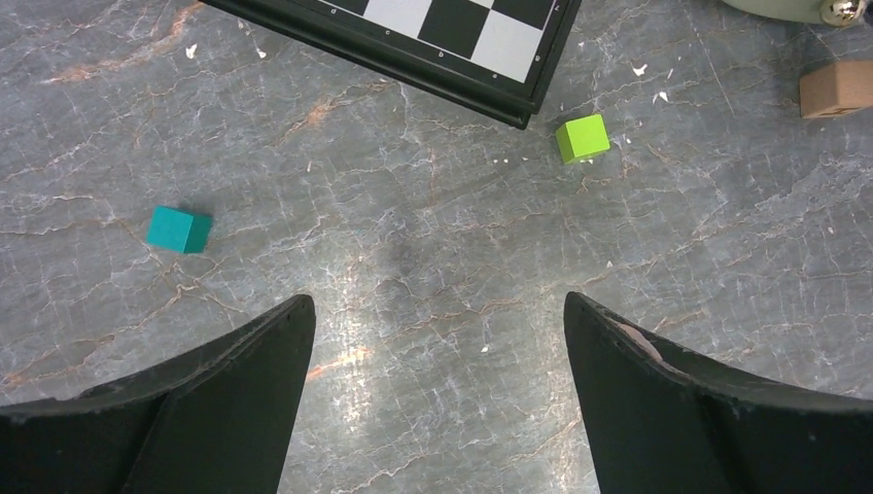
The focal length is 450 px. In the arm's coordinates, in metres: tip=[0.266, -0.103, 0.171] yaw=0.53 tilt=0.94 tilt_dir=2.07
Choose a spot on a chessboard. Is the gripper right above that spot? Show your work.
Chessboard: pixel (470, 48)
Spot straight below the gripper: (431, 288)
Offset right in the picture ≈ 0.024 m
Offset up in the picture ≈ 0.148 m
Picture right, in the arm's axes = (cos(yaw), sin(yaw)) = (cos(0.53), sin(0.53)) = (0.863, 0.506)
Picture up, in the arm's axes = (-sin(yaw), cos(yaw)) = (-0.506, 0.863)
Move = offset right × picture right + offset up × picture up = 0.024 × (0.863, 0.506) + 0.148 × (-0.506, 0.863) = (-0.054, 0.140) m
New position = tip + move = (0.266, -0.103) + (-0.054, 0.140) = (0.212, 0.037) m
Distance to move = √((-0.054)² + 0.140²) = 0.150 m
Lined up (within 0.02 m)? 0.150 ≥ 0.02, so no
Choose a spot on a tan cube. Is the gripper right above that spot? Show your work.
Tan cube: pixel (838, 86)
Spot straight below the gripper: (431, 288)
Offset right in the picture ≈ 0.272 m
Offset up in the picture ≈ 0.132 m
Picture right, in the arm's axes = (cos(yaw), sin(yaw)) = (cos(0.53), sin(0.53)) = (0.863, 0.506)
Picture up, in the arm's axes = (-sin(yaw), cos(yaw)) = (-0.506, 0.863)
Move = offset right × picture right + offset up × picture up = 0.272 × (0.863, 0.506) + 0.132 × (-0.506, 0.863) = (0.168, 0.252) m
New position = tip + move = (0.266, -0.103) + (0.168, 0.252) = (0.434, 0.149) m
Distance to move = √(0.168² + 0.252²) = 0.303 m
Lined up (within 0.02 m)? 0.303 ≥ 0.02, so no
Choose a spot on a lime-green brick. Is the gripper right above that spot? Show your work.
Lime-green brick: pixel (583, 139)
Spot straight below the gripper: (431, 288)
Offset right in the picture ≈ 0.099 m
Offset up in the picture ≈ 0.096 m
Picture right, in the arm's axes = (cos(yaw), sin(yaw)) = (cos(0.53), sin(0.53)) = (0.863, 0.506)
Picture up, in the arm's axes = (-sin(yaw), cos(yaw)) = (-0.506, 0.863)
Move = offset right × picture right + offset up × picture up = 0.099 × (0.863, 0.506) + 0.096 × (-0.506, 0.863) = (0.037, 0.133) m
New position = tip + move = (0.266, -0.103) + (0.037, 0.133) = (0.303, 0.030) m
Distance to move = √(0.037² + 0.133²) = 0.138 m
Lined up (within 0.02 m)? 0.138 ≥ 0.02, so no
